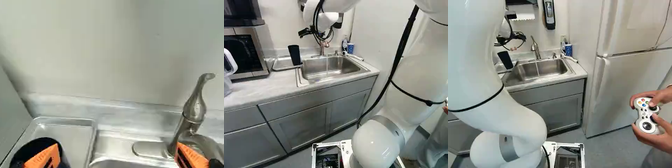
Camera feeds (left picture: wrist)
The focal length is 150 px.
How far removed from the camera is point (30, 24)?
39.4cm

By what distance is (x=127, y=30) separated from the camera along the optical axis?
36.4cm

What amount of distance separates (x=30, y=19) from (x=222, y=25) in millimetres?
427

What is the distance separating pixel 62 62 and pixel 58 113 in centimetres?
18.6

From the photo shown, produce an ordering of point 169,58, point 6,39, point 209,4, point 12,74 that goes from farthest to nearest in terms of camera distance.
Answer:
1. point 12,74
2. point 6,39
3. point 169,58
4. point 209,4

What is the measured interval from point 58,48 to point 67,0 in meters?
0.113

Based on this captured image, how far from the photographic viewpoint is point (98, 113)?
1.591 ft

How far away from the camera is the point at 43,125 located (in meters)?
0.513

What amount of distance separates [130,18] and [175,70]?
16.6 centimetres

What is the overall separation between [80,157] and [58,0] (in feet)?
1.282

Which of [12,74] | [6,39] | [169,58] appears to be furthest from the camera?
[12,74]

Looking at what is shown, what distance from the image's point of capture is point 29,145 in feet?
0.854

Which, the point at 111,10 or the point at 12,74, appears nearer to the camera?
the point at 111,10

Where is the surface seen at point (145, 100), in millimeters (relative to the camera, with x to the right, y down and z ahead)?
(106, 54, 462)

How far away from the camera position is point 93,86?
46.6 centimetres

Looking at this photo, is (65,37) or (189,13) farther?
(65,37)

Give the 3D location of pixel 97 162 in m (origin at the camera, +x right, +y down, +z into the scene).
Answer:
(-0.044, 0.230, 0.399)

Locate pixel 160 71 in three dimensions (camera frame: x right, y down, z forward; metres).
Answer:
(0.128, -0.030, 0.402)

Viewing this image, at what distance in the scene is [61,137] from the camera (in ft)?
1.550

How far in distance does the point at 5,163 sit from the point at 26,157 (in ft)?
0.668

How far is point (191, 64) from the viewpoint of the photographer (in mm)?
377

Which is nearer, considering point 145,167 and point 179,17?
point 179,17

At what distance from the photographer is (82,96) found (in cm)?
49.5
